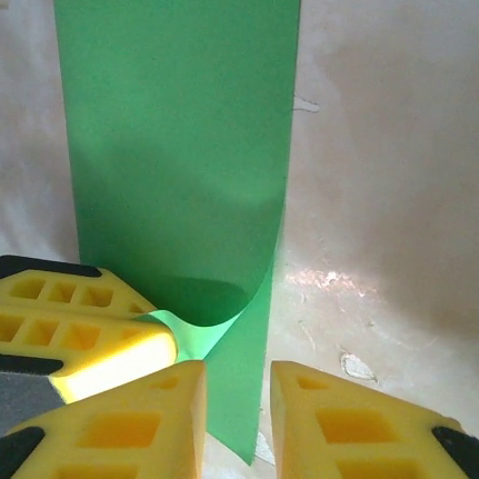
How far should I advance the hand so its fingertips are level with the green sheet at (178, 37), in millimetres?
66 mm.
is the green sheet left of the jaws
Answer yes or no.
Yes.
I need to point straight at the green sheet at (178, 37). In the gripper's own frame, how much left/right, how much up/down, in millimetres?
17 mm to the left / 65 mm up.
